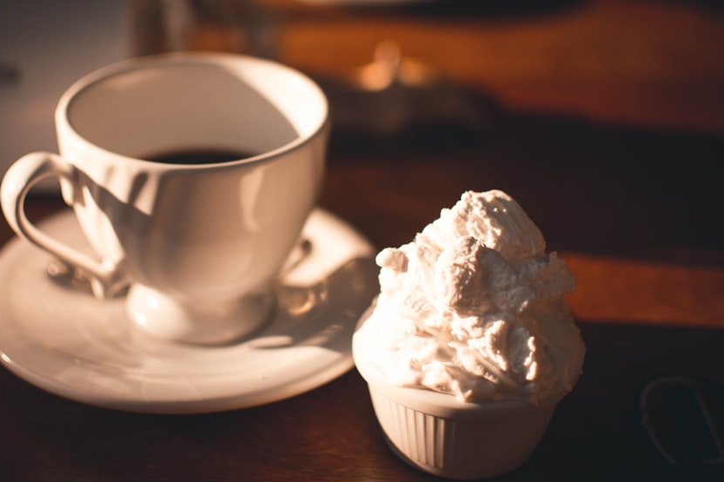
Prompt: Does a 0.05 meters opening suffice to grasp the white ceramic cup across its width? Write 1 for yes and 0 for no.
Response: 0

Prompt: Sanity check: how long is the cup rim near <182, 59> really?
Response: ~0.097 meters

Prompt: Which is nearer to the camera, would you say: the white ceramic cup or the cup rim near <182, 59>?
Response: the white ceramic cup

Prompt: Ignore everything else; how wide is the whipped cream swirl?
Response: ~0.062 meters

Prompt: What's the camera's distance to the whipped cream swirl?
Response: ~0.379 meters

